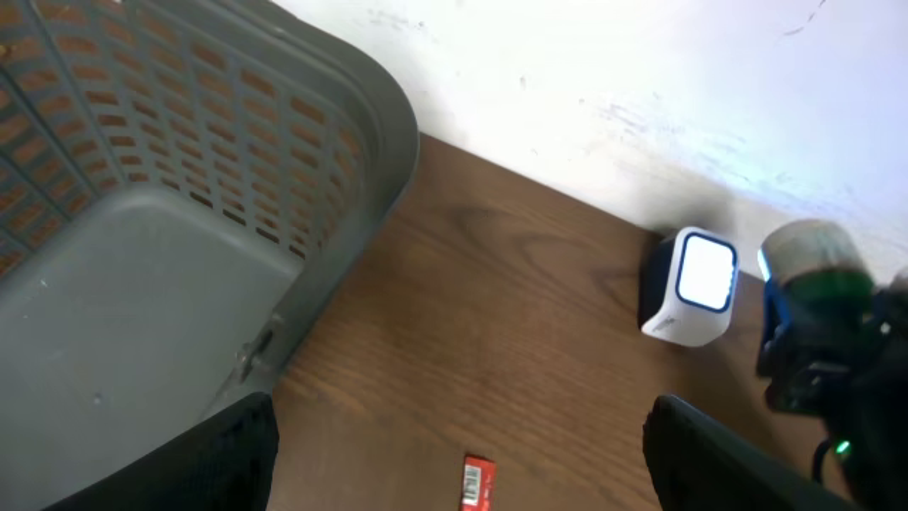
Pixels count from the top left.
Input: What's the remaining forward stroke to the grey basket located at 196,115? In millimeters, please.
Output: It's 301 mm.
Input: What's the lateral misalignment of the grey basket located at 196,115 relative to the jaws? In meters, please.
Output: My estimate is 0.206 m left.
